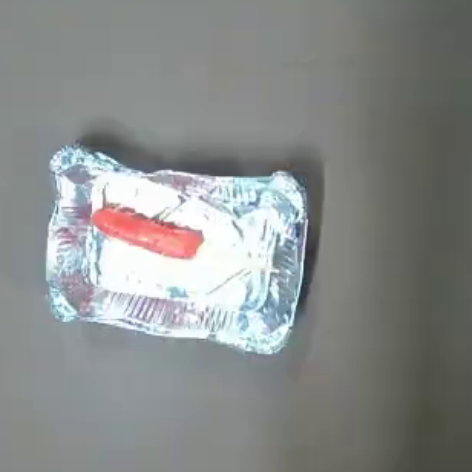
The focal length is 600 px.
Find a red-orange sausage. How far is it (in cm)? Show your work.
Location: (173, 241)
Opposite edges: (92, 217), (197, 248)
Size in pixels = sqrt((197 - 92)^2 + (248 - 217)^2) = 109 px
Real size: about 10.0 cm
Distance from the camera = focal length * real size / size in pixels = 600 * 10.0 / 109 = 55.0 cm
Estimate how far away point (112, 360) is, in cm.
59.3
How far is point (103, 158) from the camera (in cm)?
50.2
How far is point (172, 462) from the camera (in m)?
0.616
